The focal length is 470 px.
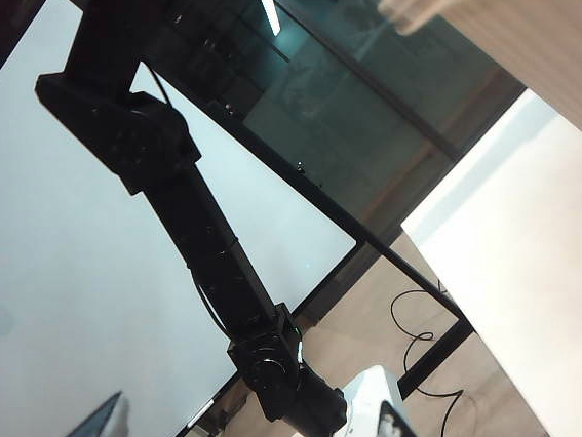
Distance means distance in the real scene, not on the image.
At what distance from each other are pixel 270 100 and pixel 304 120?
245 millimetres

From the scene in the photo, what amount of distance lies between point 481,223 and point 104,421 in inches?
20.73

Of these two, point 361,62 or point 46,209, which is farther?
point 361,62

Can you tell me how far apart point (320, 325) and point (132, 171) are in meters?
2.579

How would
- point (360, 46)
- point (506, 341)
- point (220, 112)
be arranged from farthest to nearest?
point (360, 46) → point (220, 112) → point (506, 341)

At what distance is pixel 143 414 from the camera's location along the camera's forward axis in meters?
1.231

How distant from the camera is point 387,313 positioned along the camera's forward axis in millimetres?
2272

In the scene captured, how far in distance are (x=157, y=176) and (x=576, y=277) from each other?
35.8 cm

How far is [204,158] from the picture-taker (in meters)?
1.070

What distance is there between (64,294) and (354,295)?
6.119 ft

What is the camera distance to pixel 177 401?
122.1cm

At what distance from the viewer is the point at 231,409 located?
3203mm

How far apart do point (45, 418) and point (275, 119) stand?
210.4cm

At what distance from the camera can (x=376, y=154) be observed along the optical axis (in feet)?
9.548

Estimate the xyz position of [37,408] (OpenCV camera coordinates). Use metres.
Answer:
(-0.664, 0.499, 1.233)

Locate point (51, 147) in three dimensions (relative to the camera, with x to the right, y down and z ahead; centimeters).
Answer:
(-54.5, -16.3, 107.3)

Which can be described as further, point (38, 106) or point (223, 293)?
point (38, 106)

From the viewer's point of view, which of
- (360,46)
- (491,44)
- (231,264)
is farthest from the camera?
(360,46)

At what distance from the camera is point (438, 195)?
0.704m

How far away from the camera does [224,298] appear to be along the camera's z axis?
1.528 feet

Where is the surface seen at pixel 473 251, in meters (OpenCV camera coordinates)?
(0.202, 0.037, 0.517)

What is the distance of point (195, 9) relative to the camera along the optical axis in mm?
2813

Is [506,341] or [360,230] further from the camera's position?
[360,230]
